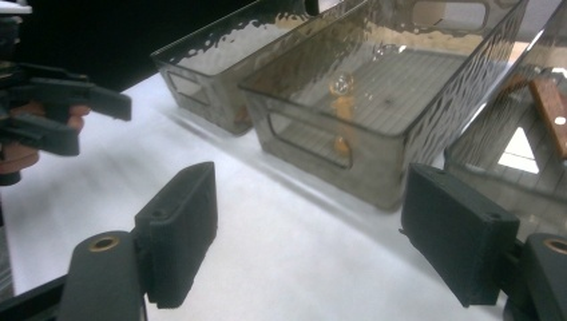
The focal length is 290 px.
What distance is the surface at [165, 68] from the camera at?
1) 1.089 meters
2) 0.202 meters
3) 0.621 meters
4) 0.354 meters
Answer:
4) 0.354 meters
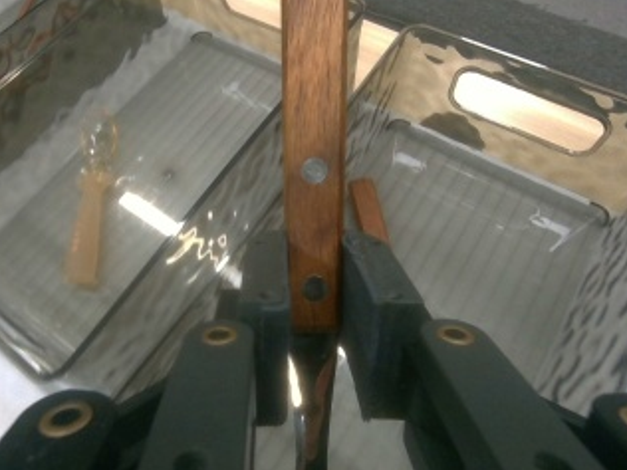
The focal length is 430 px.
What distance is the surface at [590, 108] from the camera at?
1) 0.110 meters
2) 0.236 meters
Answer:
2) 0.236 meters
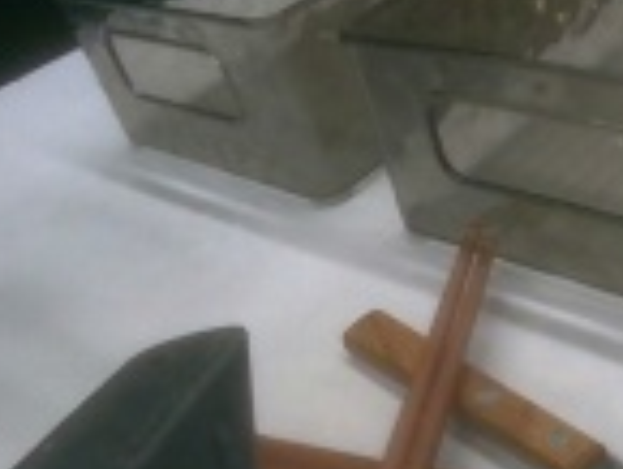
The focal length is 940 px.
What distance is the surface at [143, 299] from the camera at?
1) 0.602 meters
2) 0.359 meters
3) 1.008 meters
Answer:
2) 0.359 meters
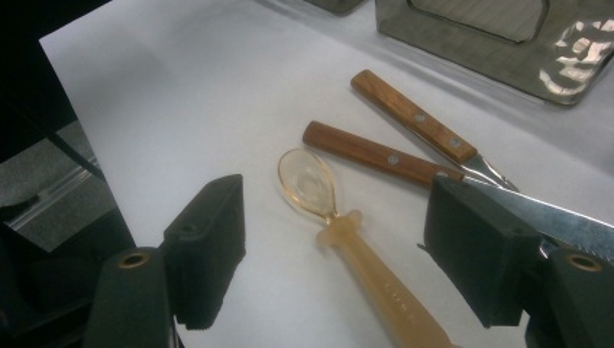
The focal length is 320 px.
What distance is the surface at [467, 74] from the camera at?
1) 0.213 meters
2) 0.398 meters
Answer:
1) 0.213 meters
